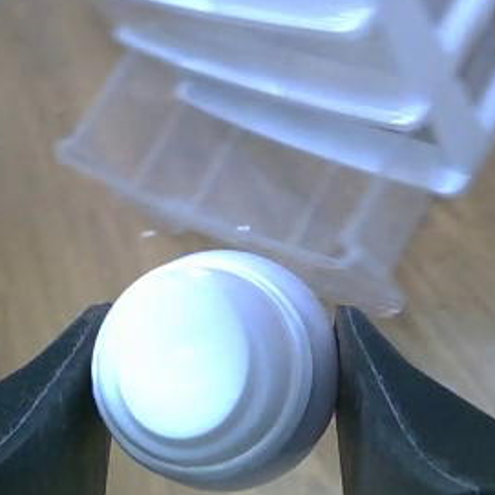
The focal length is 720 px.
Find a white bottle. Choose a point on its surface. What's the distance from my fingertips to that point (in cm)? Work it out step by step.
Where the fingertips would meet: at (227, 321), depth ≈ 14.9 cm
White bottle: at (218, 349), depth ≈ 9.6 cm
Forward = object depth - fingertip depth = 9.6 - 14.9 = -5.3 cm
Right of the fingertips ≈ 0.1 cm
Down from the fingertips ≈ -0.3 cm
Straight-line distance = √(forward² + right² + down²) = √((-5.3)² + 0.1² + (-0.3)²) = 5.3 cm
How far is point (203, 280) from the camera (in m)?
0.102
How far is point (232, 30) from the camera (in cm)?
35.2
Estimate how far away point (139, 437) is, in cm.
9.8
